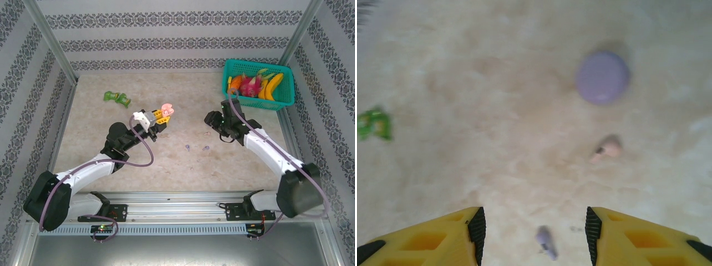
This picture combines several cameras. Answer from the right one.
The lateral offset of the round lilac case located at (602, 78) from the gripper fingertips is 6 centimeters right.
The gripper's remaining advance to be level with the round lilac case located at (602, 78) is 13 centimeters.
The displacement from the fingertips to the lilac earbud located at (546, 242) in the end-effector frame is 1 centimeter right, 14 centimeters down and 10 centimeters forward.
